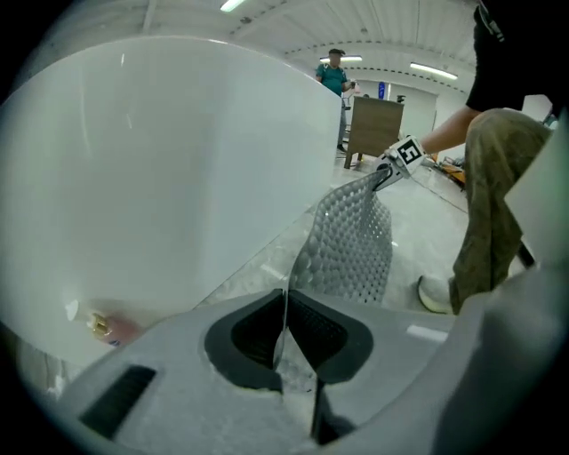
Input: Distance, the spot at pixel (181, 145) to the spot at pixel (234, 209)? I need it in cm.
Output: about 17.7 centimeters
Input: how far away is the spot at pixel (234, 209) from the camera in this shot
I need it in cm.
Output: about 31.0 centimeters
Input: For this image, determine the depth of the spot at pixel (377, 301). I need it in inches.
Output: about 11.2 inches
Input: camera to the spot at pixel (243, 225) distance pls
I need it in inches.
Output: about 14.0 inches
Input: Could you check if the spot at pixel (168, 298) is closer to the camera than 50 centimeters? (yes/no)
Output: yes
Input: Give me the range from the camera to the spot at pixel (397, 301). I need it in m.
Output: about 0.299 meters
